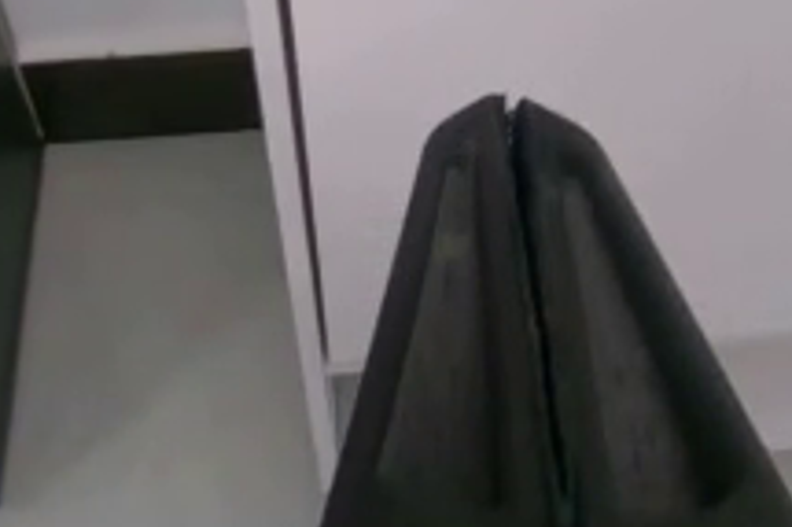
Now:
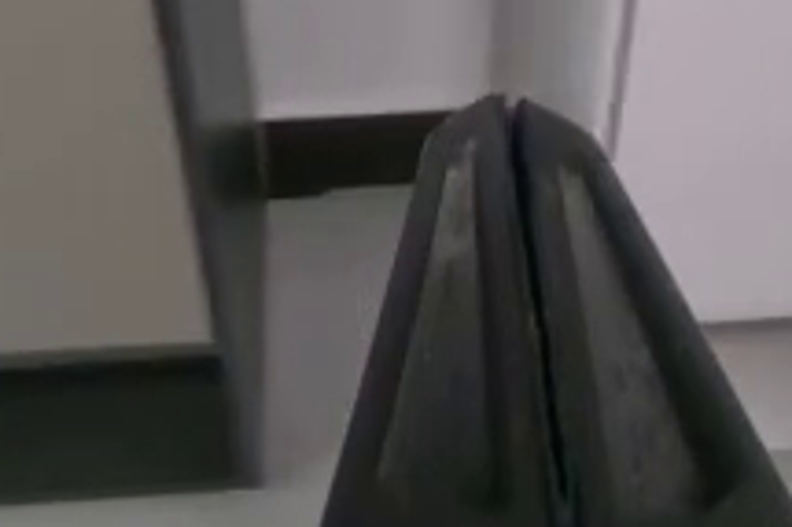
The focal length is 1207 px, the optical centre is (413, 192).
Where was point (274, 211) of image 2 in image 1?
[50, 158]
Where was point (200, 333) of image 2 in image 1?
out of view
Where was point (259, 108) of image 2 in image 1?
[14, 51]
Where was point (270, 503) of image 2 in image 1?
out of view
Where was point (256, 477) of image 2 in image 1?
out of view
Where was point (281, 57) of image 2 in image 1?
out of view
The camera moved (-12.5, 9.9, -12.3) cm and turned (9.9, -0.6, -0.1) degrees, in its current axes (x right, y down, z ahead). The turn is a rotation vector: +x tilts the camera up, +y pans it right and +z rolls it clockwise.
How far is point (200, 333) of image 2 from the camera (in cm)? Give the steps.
Same point in image 1: out of view, so can't triangulate
Depth by eye ≈ 62.0 cm
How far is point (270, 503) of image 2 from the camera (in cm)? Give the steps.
Same point in image 1: out of view, so can't triangulate
Depth by eye ≈ 71.4 cm
